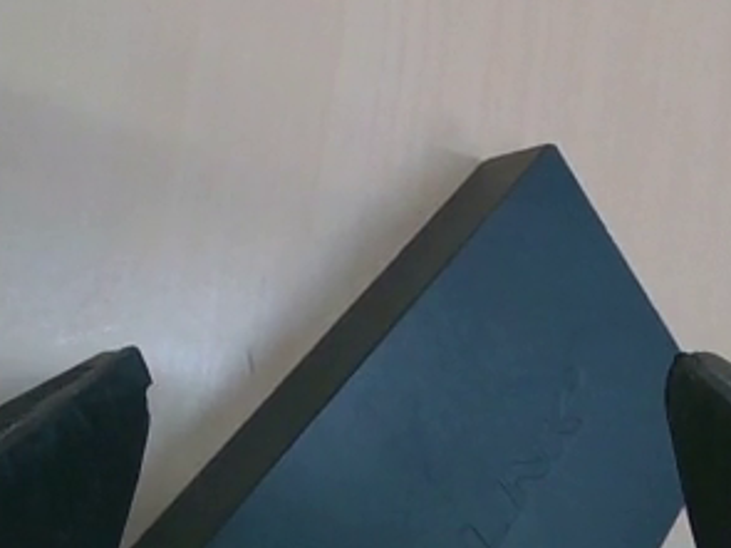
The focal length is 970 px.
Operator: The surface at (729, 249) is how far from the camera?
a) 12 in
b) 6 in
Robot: a) 12 in
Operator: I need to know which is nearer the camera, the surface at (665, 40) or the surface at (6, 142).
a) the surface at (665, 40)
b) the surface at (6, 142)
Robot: b) the surface at (6, 142)
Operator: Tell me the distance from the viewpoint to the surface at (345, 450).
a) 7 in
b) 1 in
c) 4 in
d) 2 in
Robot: a) 7 in
